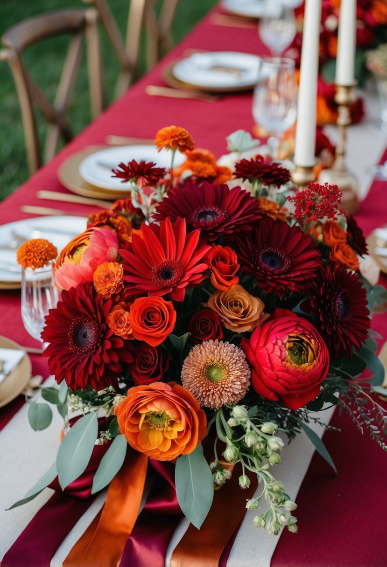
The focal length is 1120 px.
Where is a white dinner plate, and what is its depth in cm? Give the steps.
Pixel: (118, 155)
Opposite edges: (79, 173), (181, 154)
Apparent span = √((181 − 79)² + (173 − 154)²) = 104 px
Physical span ≈ 19.4 cm
Depth = focal length × physical span / apparent span = 1120 × 19.4 / 104 = 208.9 cm
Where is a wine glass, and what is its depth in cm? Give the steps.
Pixel: (275, 97)
Opposite edges: (274, 157), (276, 57)
Apparent span = √((276 − 274)² + (157 − 57)²) = 100 px
Physical span ≈ 18.6 cm
Depth = focal length × physical span / apparent span = 1120 × 18.6 / 100 = 208.3 cm
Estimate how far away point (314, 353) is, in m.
1.30
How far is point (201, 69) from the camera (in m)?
2.57
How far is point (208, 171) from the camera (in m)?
1.52
